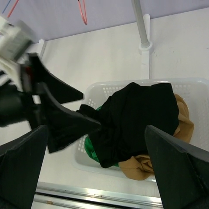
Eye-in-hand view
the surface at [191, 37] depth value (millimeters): 648
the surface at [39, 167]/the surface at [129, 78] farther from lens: surface at [129, 78]
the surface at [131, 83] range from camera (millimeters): 385
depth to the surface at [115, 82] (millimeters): 521
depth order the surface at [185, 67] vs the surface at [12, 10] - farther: surface at [12, 10]
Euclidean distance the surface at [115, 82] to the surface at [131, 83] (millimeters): 141
